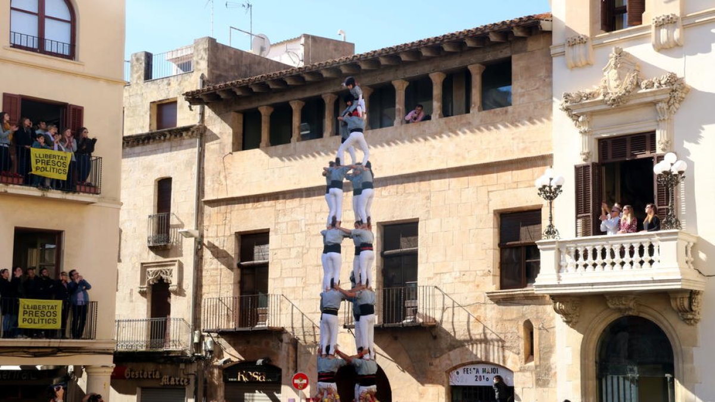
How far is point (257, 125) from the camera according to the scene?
33.2 meters

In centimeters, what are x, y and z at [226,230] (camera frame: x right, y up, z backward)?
(-366, -82, -3278)

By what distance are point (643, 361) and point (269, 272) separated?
36.4 ft

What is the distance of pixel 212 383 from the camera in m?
32.3

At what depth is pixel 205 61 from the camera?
34000 mm

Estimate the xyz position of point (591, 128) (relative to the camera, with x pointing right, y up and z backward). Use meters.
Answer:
(5.12, 1.58, -25.64)

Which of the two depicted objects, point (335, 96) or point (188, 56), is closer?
point (335, 96)

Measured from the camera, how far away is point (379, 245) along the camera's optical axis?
1164 inches

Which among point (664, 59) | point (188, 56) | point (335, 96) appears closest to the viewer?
point (664, 59)

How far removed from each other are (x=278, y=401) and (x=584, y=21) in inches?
494

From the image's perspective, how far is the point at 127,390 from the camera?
1341 inches

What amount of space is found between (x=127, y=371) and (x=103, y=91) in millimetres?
9442

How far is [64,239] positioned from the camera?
27250mm

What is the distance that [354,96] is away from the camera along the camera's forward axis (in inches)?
920

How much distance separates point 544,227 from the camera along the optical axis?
26250mm

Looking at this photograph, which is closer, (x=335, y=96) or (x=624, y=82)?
(x=624, y=82)

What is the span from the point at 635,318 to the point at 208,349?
40.8ft

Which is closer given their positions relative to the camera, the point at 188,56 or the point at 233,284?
the point at 233,284

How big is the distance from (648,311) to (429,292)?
5824 millimetres

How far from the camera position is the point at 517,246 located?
2698 cm

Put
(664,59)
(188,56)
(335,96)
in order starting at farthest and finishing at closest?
(188,56), (335,96), (664,59)

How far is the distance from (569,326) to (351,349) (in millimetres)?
6473

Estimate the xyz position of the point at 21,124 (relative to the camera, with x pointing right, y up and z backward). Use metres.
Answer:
(-7.59, 1.74, -26.45)
